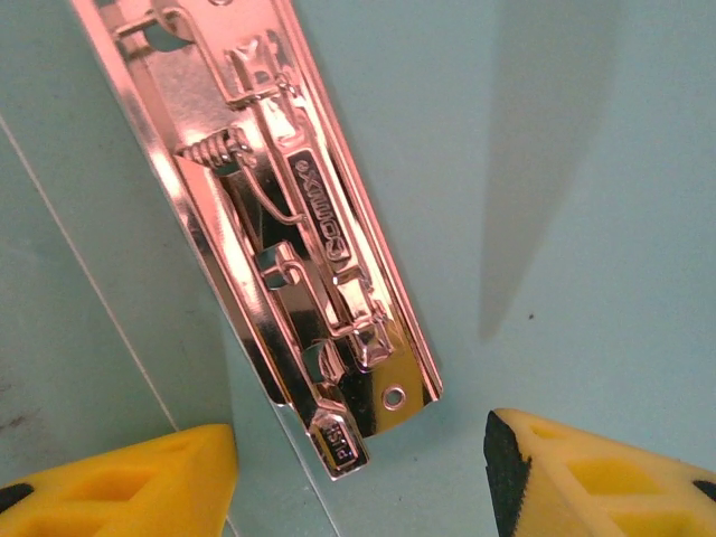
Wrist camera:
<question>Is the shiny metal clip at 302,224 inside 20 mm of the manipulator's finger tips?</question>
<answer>Nope.</answer>
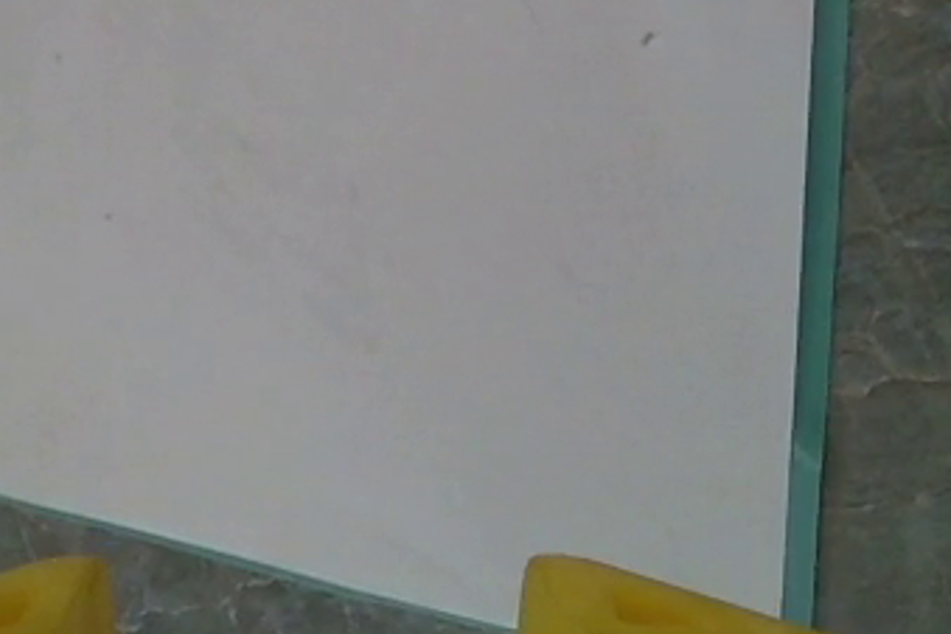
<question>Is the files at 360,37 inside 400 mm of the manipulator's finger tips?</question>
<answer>Yep.</answer>
